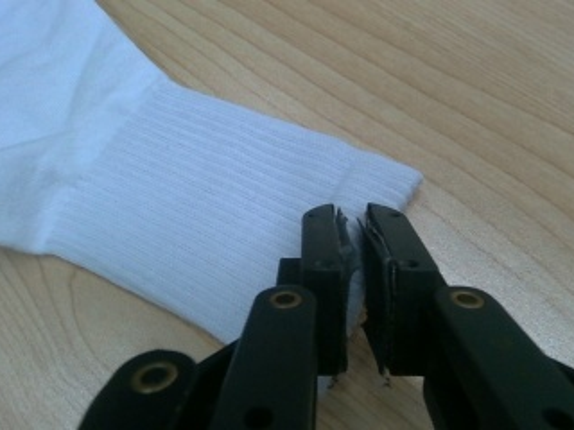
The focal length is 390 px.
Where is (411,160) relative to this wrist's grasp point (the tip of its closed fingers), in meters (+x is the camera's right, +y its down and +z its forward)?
(0.024, -0.024, 0.014)

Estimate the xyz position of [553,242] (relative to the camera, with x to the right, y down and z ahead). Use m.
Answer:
(0.079, 0.008, 0.109)

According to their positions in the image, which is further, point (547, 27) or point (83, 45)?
point (83, 45)

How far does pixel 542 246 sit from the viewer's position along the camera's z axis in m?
0.109

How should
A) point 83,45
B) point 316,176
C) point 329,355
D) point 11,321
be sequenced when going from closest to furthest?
point 329,355
point 316,176
point 11,321
point 83,45

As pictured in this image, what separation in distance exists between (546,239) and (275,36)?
0.396ft

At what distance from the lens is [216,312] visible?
10.0cm

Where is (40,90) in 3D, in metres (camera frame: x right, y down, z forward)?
(-0.094, -0.048, 0.156)

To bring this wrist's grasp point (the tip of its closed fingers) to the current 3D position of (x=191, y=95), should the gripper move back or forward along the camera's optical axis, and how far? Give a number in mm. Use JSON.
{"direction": "forward", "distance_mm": 27}

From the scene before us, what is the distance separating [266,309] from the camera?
0.067 meters

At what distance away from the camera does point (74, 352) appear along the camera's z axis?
124 millimetres

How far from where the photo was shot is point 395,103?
5.27 inches

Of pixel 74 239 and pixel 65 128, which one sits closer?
pixel 74 239

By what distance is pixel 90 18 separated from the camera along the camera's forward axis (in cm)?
16.8

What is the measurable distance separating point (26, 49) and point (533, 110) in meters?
0.200

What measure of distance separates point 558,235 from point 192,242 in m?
0.106

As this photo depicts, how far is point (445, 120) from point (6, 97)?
0.165m

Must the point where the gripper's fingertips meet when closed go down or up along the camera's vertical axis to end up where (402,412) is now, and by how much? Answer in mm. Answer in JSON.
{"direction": "down", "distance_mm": 47}

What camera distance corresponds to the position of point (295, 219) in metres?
0.105

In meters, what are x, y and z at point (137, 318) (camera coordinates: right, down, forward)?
(-0.046, 0.032, 0.124)

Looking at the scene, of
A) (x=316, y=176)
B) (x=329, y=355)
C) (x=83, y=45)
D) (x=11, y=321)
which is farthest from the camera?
(x=83, y=45)

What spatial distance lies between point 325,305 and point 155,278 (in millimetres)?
55

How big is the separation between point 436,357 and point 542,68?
0.116 metres

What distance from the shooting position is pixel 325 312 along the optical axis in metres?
0.073

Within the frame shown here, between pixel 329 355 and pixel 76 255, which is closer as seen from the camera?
pixel 329 355

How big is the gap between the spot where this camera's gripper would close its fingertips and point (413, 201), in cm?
2.5

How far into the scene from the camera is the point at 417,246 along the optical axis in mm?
77
